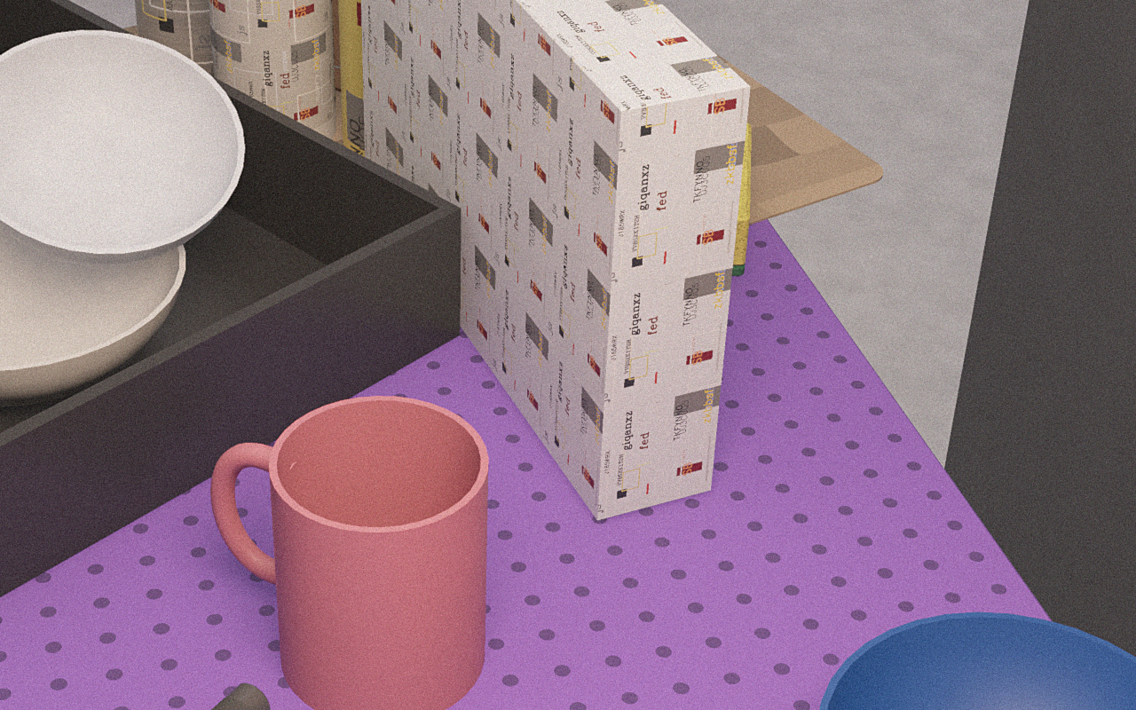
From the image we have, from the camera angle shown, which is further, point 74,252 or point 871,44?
point 871,44

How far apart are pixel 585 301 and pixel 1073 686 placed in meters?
0.255

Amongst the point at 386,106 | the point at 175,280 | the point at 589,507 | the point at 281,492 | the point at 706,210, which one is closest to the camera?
the point at 281,492

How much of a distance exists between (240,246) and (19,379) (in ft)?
0.659

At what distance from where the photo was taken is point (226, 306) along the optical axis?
3.461ft

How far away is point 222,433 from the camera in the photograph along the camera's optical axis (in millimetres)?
941

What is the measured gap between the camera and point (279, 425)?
969mm

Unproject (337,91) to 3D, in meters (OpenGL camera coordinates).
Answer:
(-0.138, 0.158, -1.250)

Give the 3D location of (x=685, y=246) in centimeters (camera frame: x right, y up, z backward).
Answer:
(4.9, 4.5, -86.4)

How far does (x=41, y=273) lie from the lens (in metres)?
1.052

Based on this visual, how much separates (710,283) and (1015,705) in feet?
0.701

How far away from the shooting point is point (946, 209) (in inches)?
115.96

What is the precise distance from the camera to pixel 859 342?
2670mm

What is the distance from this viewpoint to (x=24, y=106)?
3.364 feet

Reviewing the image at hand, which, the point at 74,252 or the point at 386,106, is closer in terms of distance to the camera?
the point at 74,252

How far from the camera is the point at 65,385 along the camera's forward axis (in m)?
0.945

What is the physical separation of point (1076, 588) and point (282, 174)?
0.668 m
